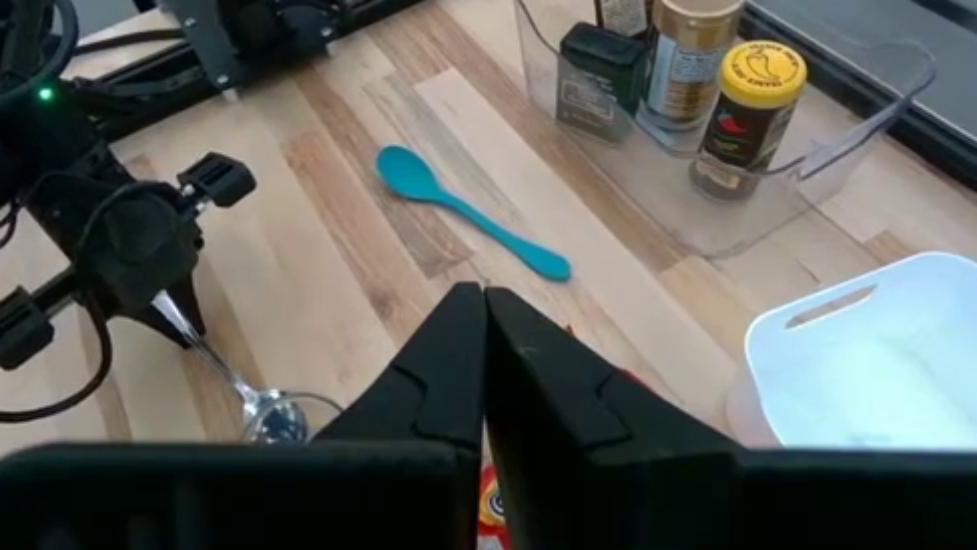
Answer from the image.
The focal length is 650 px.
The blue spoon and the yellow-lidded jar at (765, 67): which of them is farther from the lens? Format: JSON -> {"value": "blue spoon"}
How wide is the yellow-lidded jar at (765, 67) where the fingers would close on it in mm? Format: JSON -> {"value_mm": 46}
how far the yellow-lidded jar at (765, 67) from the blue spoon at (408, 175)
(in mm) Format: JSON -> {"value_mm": 260}
